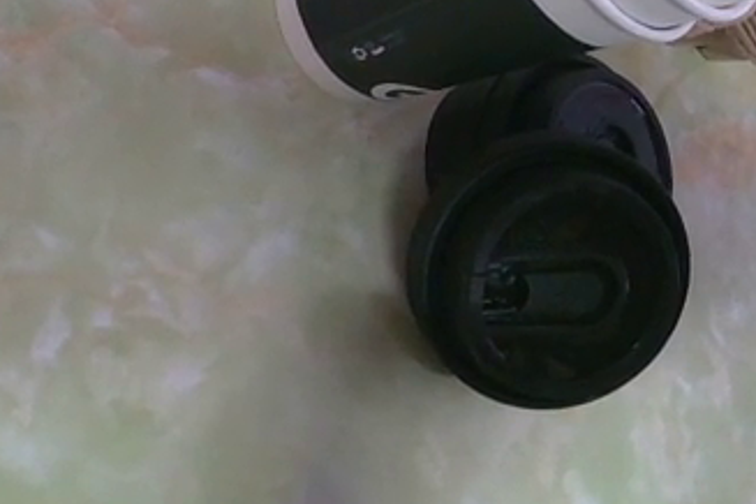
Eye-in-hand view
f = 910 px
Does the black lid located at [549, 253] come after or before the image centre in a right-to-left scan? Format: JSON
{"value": "before"}
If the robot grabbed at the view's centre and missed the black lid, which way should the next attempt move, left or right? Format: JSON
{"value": "right"}
